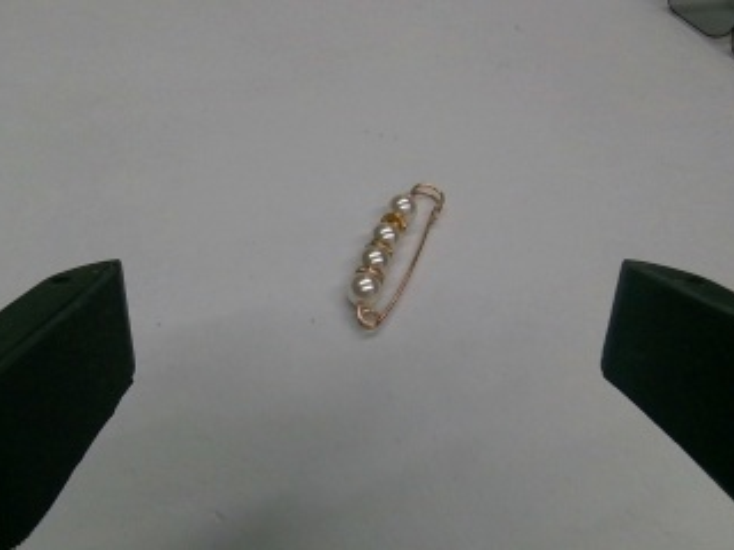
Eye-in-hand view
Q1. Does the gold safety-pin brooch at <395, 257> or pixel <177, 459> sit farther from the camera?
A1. the gold safety-pin brooch at <395, 257>

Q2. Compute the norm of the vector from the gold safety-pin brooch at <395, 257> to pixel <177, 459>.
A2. 0.102 meters

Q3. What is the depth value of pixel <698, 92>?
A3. 0.308 meters

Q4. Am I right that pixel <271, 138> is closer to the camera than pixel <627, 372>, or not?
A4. nope

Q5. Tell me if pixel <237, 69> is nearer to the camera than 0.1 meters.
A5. nope

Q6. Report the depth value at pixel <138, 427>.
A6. 0.134 meters

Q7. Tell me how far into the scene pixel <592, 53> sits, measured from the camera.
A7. 0.319 meters

